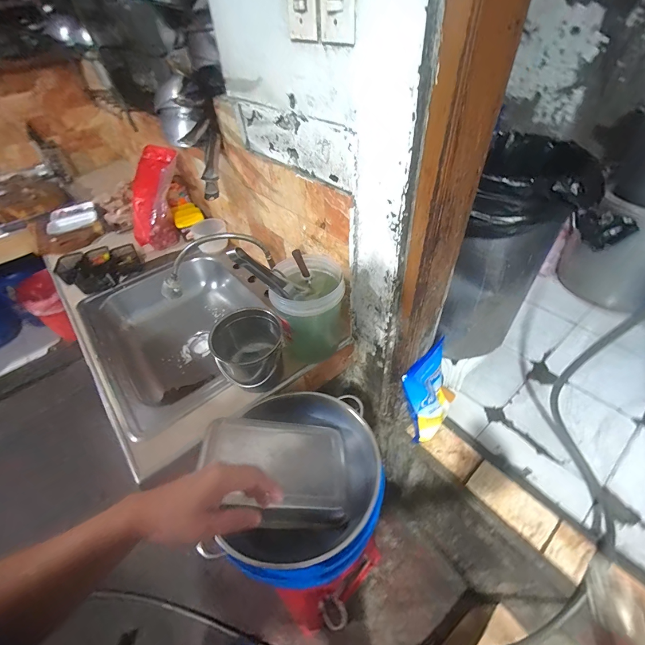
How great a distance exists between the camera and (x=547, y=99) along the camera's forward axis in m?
1.565

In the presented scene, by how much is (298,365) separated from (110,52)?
167.5cm

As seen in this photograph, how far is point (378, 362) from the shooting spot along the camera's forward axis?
0.850 metres

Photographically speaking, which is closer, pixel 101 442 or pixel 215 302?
pixel 215 302

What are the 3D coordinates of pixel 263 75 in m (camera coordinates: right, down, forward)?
(-0.118, -0.492, 0.635)

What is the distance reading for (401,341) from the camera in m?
0.760

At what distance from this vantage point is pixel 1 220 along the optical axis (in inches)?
71.47

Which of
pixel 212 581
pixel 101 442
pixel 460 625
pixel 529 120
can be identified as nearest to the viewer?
pixel 460 625

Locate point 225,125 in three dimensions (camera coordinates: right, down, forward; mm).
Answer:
(-244, -499, 807)

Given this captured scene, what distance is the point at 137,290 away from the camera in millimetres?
1160

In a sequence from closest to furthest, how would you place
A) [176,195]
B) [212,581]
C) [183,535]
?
[183,535], [212,581], [176,195]

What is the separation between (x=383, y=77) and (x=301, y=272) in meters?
0.403

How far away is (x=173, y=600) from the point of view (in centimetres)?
118.1

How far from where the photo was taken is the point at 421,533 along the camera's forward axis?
1254 millimetres

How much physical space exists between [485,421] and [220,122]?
3.878ft

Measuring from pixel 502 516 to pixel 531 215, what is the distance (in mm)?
739

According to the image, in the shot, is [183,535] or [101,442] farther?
[101,442]

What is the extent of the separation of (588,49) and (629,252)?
906mm

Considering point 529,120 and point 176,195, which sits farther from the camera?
point 529,120

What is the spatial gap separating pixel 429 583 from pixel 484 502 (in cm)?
55.0

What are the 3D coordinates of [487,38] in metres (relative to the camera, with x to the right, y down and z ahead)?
(0.193, -0.333, 0.373)

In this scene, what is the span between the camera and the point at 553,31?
139.0cm

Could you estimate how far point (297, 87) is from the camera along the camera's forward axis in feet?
1.922
